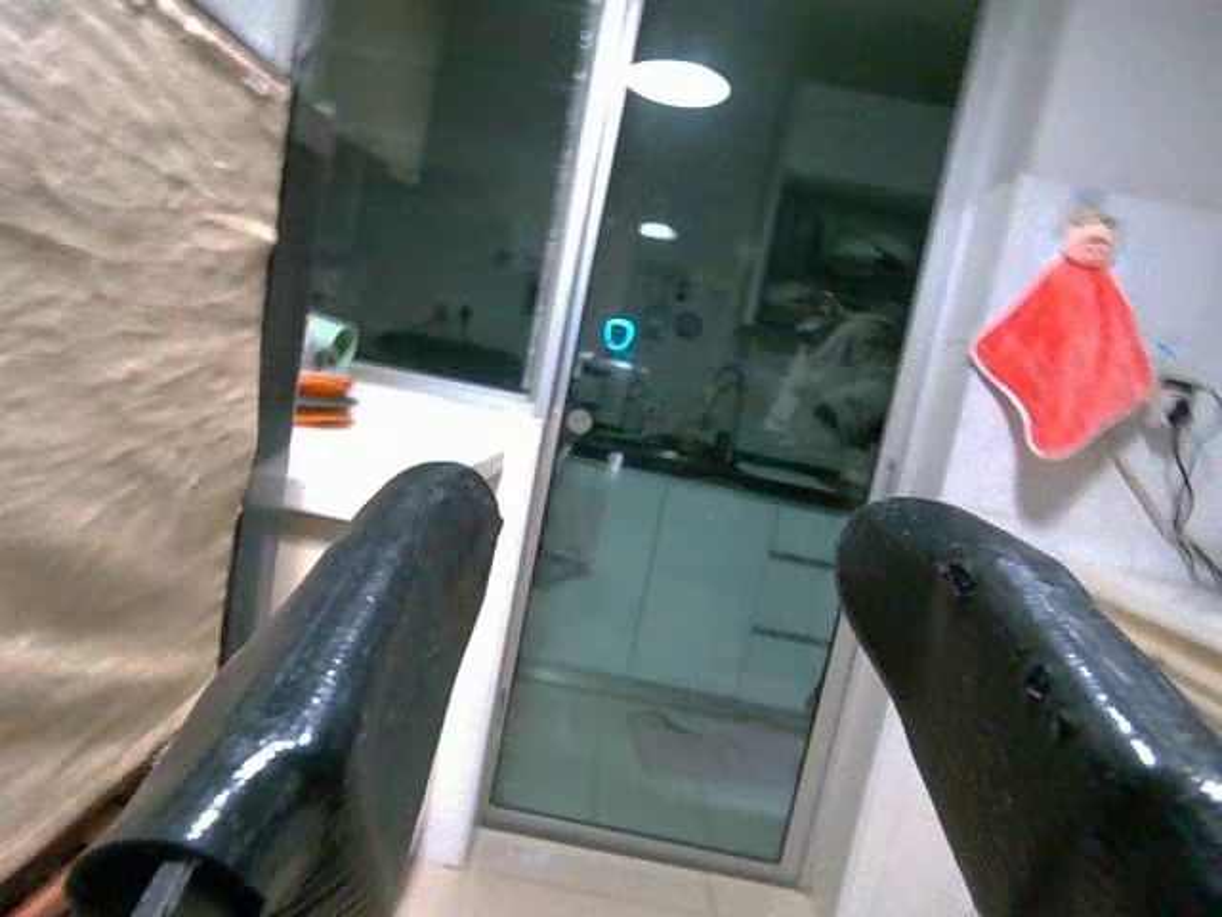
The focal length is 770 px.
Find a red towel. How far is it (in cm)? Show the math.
Position in the image: (1060, 352)
Edges: (1024, 290), (1115, 423)
Apparent span = √((1115 − 1024)² + (423 − 290)²) = 161 px
Actual span ≈ 20.8 cm
Depth = focal length × actual span / apparent span = 770 × 20.8 / 161 = 99.5 cm
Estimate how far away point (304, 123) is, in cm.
50.2
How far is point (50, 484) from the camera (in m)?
0.34
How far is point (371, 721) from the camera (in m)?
0.06
